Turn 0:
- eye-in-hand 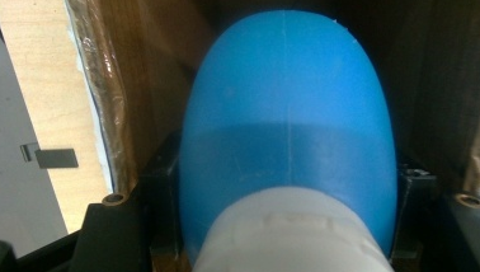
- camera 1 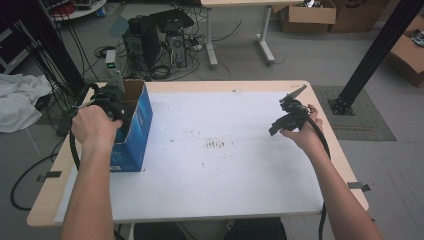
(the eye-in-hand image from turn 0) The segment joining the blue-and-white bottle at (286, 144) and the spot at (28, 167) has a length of 1.324 meters.
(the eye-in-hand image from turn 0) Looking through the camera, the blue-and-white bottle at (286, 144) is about 0.067 meters away.
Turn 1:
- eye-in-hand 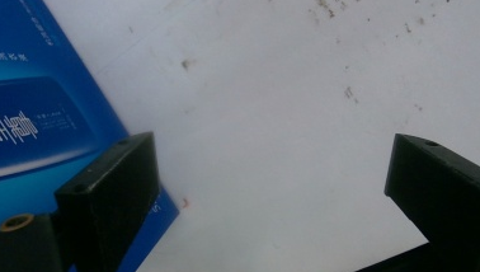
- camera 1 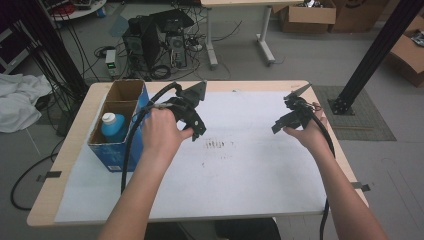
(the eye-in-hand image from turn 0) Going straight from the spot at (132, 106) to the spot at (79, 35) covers 0.024 meters.
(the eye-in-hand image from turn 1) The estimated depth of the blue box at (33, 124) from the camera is 0.182 meters.
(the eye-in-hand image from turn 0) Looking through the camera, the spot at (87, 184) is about 0.304 meters away.
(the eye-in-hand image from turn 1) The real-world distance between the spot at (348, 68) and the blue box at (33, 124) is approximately 0.236 meters.
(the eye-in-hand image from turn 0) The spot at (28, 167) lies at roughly 1.085 meters from the camera.
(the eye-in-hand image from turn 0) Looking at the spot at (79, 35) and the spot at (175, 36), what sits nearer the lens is the spot at (79, 35).
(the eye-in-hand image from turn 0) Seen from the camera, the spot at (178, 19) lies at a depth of 0.129 meters.
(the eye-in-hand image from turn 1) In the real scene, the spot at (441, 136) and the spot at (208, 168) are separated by 0.208 meters, point to point.
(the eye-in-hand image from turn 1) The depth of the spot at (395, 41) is 0.219 meters.
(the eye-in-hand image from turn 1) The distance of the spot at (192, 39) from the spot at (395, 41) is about 0.168 meters.
